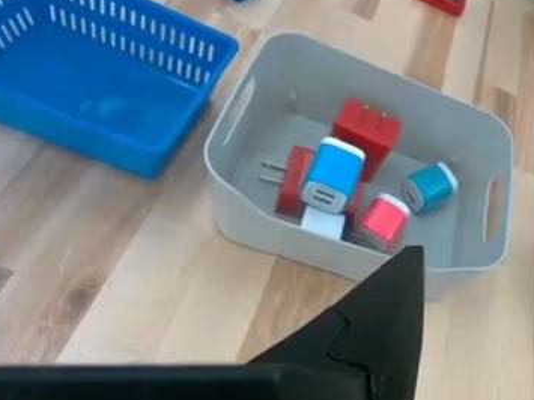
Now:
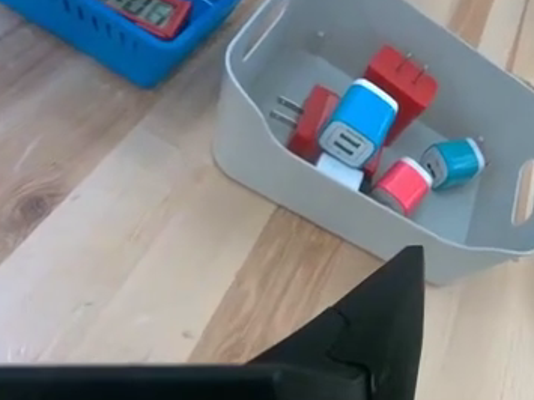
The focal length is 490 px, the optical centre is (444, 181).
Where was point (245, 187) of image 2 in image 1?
[248, 246]
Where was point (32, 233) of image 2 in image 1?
[82, 320]
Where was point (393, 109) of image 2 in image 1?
[360, 157]
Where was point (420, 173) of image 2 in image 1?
[397, 206]
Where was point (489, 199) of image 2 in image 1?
[467, 214]
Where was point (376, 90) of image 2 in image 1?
[342, 145]
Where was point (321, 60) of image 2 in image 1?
[298, 117]
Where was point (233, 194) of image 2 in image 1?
[238, 255]
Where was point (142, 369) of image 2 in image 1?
on the gripper
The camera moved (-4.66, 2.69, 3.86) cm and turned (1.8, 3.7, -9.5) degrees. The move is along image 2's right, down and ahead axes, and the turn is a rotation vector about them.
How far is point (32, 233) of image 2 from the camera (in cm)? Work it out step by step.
Same point in image 1: (82, 320)
Lens distortion: too large to triangulate
Depth: about 22.1 cm
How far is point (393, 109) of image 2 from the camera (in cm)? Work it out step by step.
Same point in image 1: (360, 157)
Lens distortion: small
Without the rotation = (360, 157) rotated by (-1.8, -3.7, 9.5) degrees = (331, 156)
Shift in x = 331 - 393 = -62 px
Pixels from centre = 331 - 444 = -113 px
Depth = (focal length * move right - pixels from centre * move ahead) / shift = (490 * (-4.66) - (-113) * 3.86) / (-62) = (-2283.4 - (-436.18)) / (-62) = -1847.22 / (-62) = 29.8 cm
